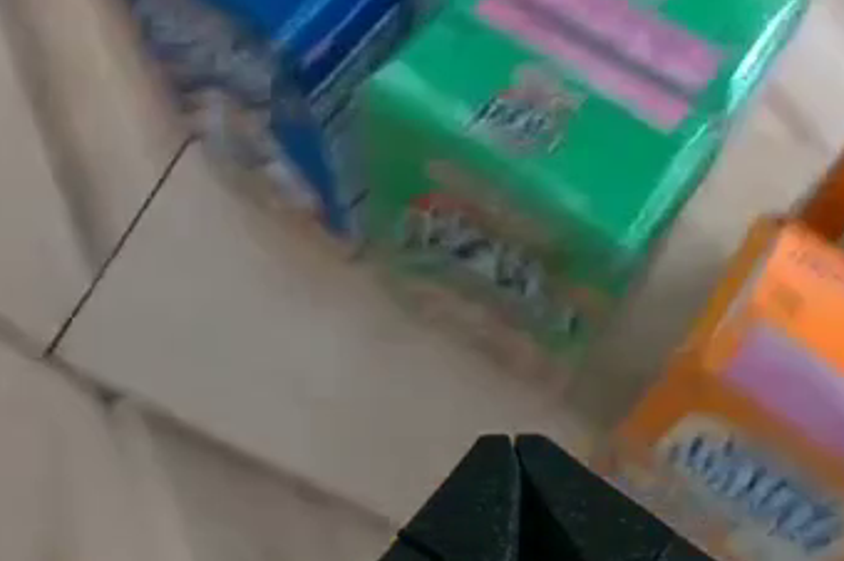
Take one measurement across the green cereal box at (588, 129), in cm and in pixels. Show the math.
Actual size ≈ 7.0 cm
Edge pixels: (426, 25), (689, 194)
Size in pixels = √((689 − 426)² + (194 − 25)²) = 313 px
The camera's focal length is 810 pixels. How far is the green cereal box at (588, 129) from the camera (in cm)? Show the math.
Distance = focal length × actual size ÷ size in pixels = 810 × 7.0 ÷ 313 = 18.1 cm
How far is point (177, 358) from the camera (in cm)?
28.9
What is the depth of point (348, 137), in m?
0.232
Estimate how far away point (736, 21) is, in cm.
18.5
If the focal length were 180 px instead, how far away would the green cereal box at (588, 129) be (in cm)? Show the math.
Distance = focal length × actual size ÷ size in pixels = 180 × 7.0 ÷ 313 = 4.0 cm
